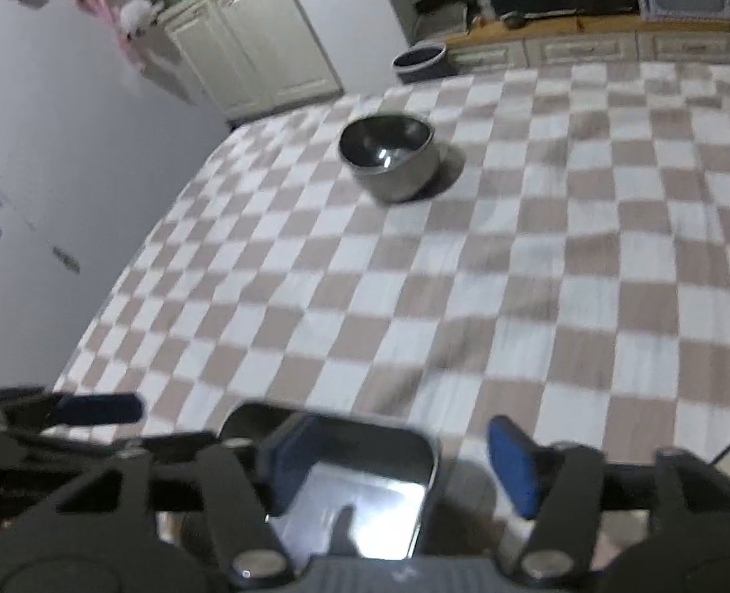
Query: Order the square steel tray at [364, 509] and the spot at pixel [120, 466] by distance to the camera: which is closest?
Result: the spot at pixel [120, 466]
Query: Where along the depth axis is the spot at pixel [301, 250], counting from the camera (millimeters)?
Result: 436 millimeters
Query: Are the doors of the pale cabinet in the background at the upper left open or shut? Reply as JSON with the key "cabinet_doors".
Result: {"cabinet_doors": "shut"}
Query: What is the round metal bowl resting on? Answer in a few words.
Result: A checkered cloth
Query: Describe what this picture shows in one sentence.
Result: Dark gripper jaws with blue pads are held near a square metal container on a brown-and-white checkered cloth, with a round metal bowl farther back and pale cabinets in the background.
